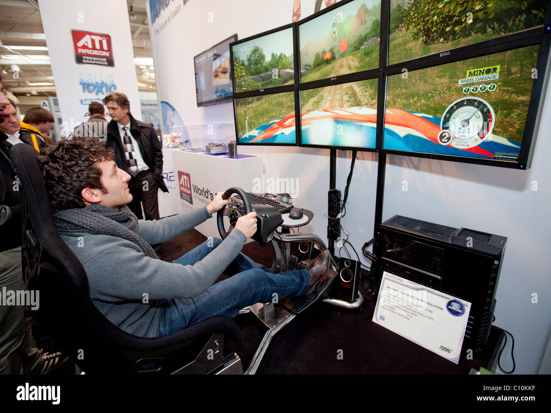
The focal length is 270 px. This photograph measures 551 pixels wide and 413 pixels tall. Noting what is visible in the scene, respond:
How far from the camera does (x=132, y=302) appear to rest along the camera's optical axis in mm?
1009

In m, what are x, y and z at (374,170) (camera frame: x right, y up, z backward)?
(0.78, 0.29, -2.11)

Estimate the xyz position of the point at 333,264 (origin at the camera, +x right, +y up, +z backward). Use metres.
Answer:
(0.43, -0.44, -1.99)

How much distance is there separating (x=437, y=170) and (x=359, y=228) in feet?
2.64

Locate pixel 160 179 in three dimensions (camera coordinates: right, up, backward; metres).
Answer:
(-1.35, 0.31, -3.14)

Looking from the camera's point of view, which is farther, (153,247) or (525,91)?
(153,247)

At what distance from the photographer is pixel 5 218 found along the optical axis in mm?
1208

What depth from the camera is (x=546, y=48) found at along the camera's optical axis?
0.97 m

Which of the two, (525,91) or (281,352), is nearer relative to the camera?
(525,91)

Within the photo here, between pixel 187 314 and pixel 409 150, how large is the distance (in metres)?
1.41

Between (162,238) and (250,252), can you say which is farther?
(250,252)

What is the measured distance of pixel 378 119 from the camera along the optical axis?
1.58m

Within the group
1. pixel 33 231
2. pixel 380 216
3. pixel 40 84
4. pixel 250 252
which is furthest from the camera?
pixel 40 84

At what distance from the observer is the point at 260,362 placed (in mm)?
1507

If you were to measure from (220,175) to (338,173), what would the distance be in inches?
47.9

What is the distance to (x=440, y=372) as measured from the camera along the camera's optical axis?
1417mm

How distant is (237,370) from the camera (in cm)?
132

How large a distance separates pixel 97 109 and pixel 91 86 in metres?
1.50

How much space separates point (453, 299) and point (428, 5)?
1.50 meters

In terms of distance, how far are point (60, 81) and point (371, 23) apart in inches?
181

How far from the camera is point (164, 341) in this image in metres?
0.88

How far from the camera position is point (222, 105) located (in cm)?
355
